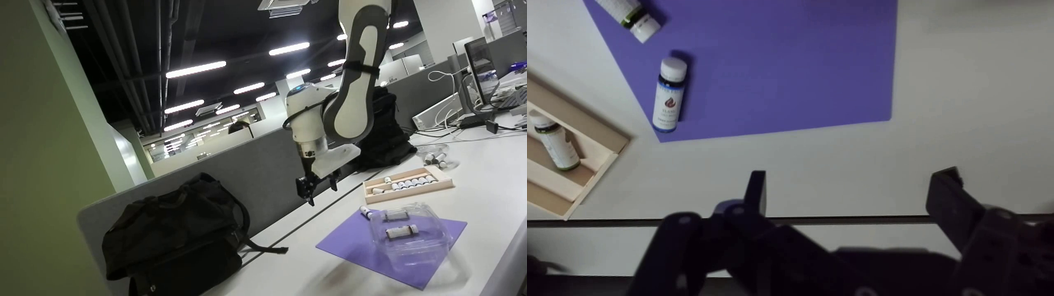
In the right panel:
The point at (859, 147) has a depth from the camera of 352 mm.
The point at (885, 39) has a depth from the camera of 273 mm.
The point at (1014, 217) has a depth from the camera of 114 mm.
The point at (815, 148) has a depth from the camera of 354 mm.
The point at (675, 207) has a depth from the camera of 429 mm.
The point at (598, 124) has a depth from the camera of 340 mm.
